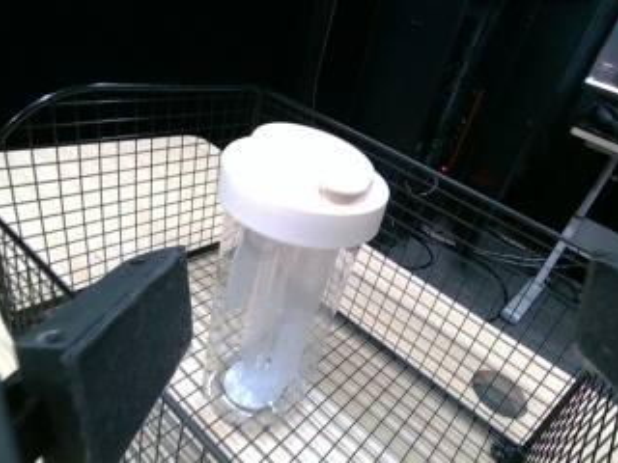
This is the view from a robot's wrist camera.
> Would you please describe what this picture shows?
A clear container with a white lid stands in a black wire basket, with dark gripper fingers at the edges of the view and cables on the floor in the background.
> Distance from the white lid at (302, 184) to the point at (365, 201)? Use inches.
1.2
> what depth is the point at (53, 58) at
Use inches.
40.8
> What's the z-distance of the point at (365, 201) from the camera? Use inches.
7.7
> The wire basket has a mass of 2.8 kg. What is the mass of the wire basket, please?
2.8 kg
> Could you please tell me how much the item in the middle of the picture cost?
The photo can't show its price.
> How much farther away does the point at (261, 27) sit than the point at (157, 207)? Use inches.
36.3
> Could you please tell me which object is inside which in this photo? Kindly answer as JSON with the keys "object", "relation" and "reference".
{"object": "clear container with a white lid", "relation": "in", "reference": "black wire basket"}
